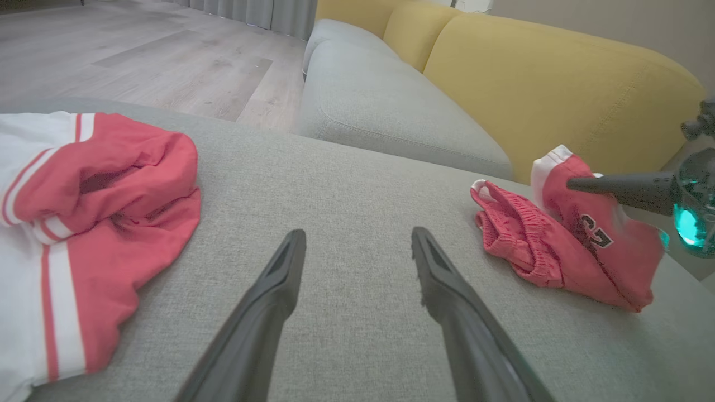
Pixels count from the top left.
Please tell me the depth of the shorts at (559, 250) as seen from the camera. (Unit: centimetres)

The camera is 25 centimetres from the shorts at (559, 250).

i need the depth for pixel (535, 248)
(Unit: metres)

Depth: 0.25 metres.

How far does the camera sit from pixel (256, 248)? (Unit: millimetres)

Around 206 millimetres.

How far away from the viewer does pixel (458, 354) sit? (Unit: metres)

0.07 metres or so.

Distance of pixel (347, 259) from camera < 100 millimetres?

No

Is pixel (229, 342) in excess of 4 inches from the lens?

No

